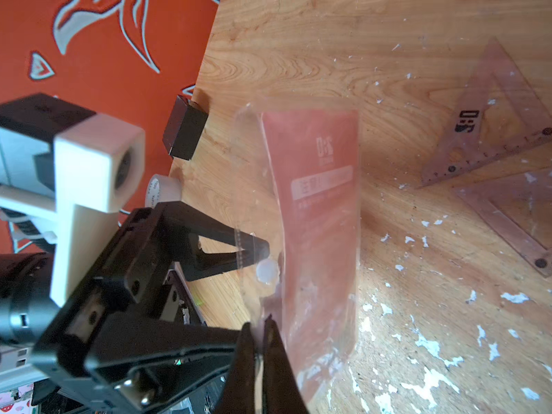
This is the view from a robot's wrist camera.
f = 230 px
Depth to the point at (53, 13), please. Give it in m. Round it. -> About 0.36 metres.
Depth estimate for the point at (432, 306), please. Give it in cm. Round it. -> About 18 centimetres.
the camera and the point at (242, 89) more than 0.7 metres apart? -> No.
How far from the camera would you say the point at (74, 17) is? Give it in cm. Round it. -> About 38 centimetres.
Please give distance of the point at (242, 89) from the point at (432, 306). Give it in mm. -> About 364 millimetres.
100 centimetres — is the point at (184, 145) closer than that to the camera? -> Yes.
